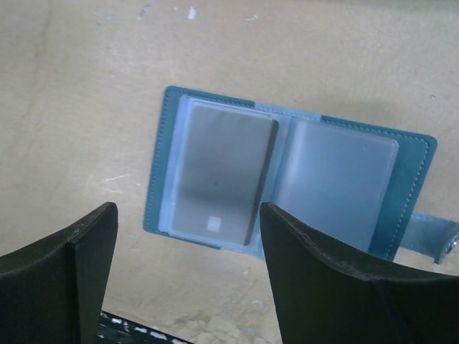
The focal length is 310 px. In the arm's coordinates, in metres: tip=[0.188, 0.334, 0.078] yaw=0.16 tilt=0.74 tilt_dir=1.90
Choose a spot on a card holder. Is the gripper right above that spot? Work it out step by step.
Card holder: at (247, 153)
Going straight down, the gripper lands at: (203, 184)
Error right in the image ≈ 0.029 m
Error up in the image ≈ 0.021 m
Image right, in the arm's axes = (cos(yaw), sin(yaw)) = (cos(0.16), sin(0.16)) = (0.987, 0.159)
Image up, in the arm's axes = (-sin(yaw), cos(yaw)) = (-0.159, 0.987)
Move = error right × image right + error up × image up = 0.029 × (0.987, 0.159) + 0.021 × (-0.159, 0.987) = (0.025, 0.025) m
Goal = tip + move = (0.188, 0.334) + (0.025, 0.025) = (0.213, 0.359) m
Length of the move = √(0.025² + 0.025²) = 0.035 m
Lined up (within 0.02 m)? 0.035 ≥ 0.02, so no
